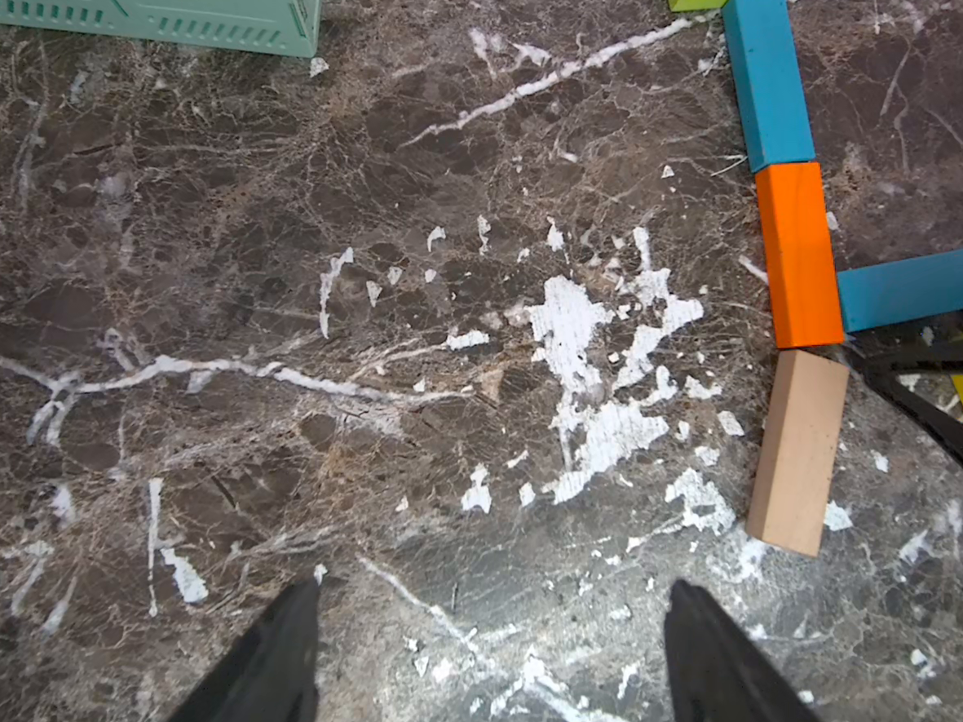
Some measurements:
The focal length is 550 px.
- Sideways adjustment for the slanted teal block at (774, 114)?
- Right by 0.148 m
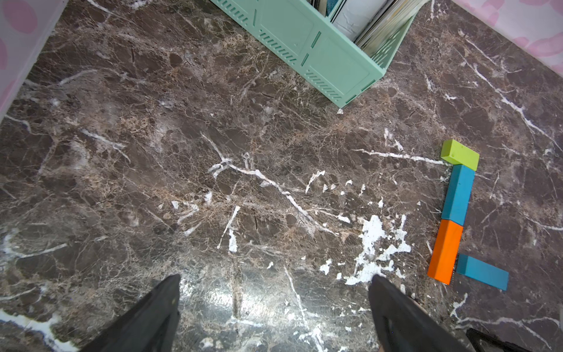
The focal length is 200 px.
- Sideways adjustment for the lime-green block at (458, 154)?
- Right by 0.302 m
